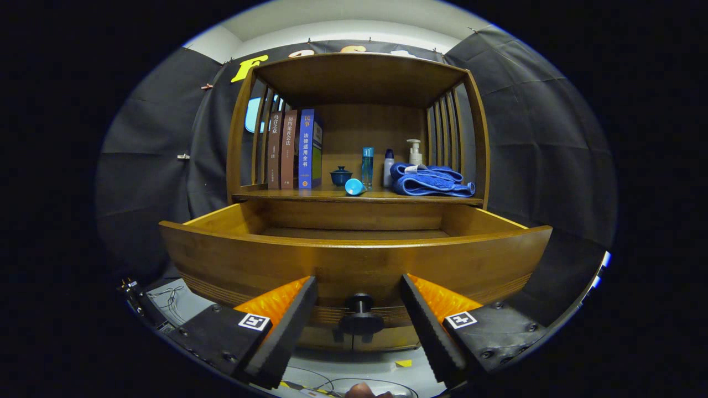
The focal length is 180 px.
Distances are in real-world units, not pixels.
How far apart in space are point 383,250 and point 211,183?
1367 millimetres

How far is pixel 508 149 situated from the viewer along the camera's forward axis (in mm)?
667

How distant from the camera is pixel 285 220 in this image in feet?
1.295

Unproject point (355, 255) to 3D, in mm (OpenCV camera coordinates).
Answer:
(-2, 44, 137)

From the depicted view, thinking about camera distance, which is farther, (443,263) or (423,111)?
(423,111)

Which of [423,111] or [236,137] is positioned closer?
[236,137]

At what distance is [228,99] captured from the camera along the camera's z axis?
83.9cm

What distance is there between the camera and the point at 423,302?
0.094 meters

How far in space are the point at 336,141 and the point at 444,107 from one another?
0.411m

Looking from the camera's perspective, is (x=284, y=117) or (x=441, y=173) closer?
(x=441, y=173)

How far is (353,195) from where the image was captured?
0.331m

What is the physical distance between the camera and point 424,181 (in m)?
0.346

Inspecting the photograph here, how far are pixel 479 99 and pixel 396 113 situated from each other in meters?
0.377

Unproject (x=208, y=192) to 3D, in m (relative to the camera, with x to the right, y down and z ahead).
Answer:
(-1.080, -0.113, 0.979)

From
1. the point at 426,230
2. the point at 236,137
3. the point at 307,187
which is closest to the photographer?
the point at 236,137

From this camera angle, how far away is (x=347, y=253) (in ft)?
0.448

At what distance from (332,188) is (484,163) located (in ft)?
1.233

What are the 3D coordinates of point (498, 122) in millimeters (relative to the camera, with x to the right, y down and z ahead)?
(785, -537, 680)

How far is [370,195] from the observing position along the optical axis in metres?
0.338

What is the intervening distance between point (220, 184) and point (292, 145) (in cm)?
92.3

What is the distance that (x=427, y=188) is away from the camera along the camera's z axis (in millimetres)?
349

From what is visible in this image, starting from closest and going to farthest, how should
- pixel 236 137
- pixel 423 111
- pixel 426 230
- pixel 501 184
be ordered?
pixel 236 137 < pixel 426 230 < pixel 423 111 < pixel 501 184

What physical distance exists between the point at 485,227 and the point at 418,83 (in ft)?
1.623
